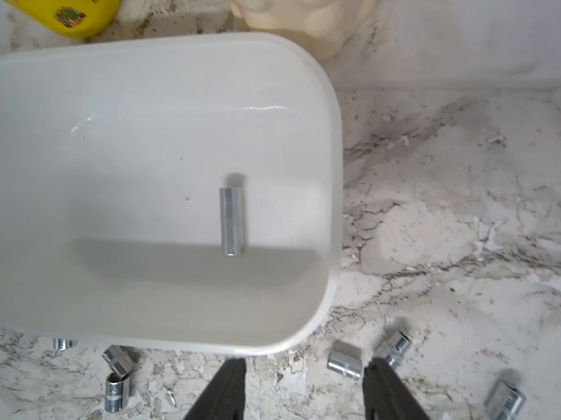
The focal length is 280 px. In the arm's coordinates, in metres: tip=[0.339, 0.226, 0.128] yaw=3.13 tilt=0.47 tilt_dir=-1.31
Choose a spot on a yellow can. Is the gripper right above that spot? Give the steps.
Yellow can: pixel (70, 1)
Spot straight below the gripper: (311, 319)
Gap right in the picture ≈ -0.157 m
Gap up in the picture ≈ 0.180 m
Picture right, in the arm's axes = (cos(yaw), sin(yaw)) = (cos(3.13), sin(3.13)) = (-1.000, 0.012)
Picture up, in the arm's axes = (-sin(yaw), cos(yaw)) = (-0.012, -1.000)
Move = gap right × picture right + gap up × picture up = -0.157 × (-1.000, 0.012) + 0.180 × (-0.012, -1.000) = (0.155, -0.182) m
Goal = tip + move = (0.339, 0.226) + (0.155, -0.182) = (0.494, 0.044) m
Length of the move = √(0.155² + (-0.182)²) = 0.239 m
Lined up (within 0.02 m)? 0.239 ≥ 0.02, so no
